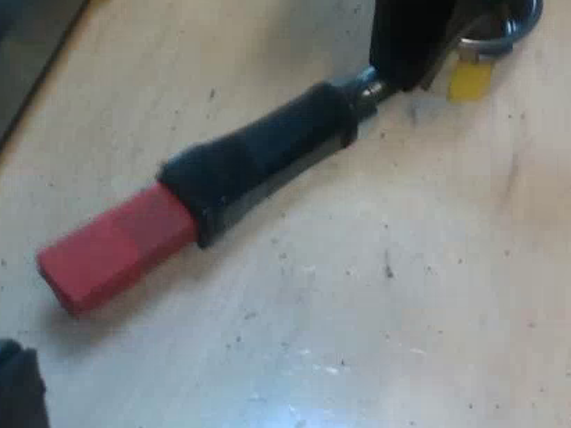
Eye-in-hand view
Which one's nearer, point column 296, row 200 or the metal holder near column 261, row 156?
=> metal holder near column 261, row 156
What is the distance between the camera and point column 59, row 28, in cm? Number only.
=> 32.9
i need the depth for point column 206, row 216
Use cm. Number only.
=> 27.3
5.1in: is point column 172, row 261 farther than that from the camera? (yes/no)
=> Yes.
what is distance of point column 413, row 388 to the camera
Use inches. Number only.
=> 12.0
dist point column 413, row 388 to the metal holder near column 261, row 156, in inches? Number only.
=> 4.0
